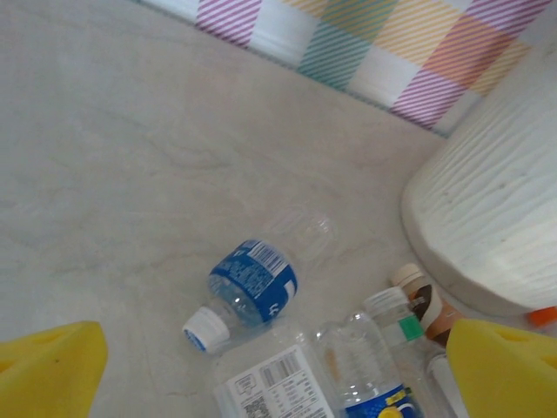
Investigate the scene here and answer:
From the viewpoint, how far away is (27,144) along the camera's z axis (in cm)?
32.2

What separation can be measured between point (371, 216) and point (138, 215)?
0.269 m

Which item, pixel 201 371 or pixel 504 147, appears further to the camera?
pixel 504 147

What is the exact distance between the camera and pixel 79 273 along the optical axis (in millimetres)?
277

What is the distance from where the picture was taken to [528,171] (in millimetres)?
286

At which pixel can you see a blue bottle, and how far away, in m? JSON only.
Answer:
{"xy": [253, 282], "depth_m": 0.256}

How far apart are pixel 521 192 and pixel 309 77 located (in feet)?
1.229

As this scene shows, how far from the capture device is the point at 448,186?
1.199 feet

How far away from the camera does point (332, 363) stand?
0.270 meters

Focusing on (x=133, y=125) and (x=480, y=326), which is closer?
(x=480, y=326)

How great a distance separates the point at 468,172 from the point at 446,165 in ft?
0.125

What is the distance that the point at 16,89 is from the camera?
35.1 centimetres

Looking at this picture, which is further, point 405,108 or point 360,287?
point 405,108

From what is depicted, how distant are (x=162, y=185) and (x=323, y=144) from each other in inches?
8.96

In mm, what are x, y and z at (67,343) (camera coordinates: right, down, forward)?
(-47, 30, 77)

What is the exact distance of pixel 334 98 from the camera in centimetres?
53.9

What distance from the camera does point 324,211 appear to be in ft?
1.326

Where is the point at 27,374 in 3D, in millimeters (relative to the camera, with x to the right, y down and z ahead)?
(-47, 31, 65)
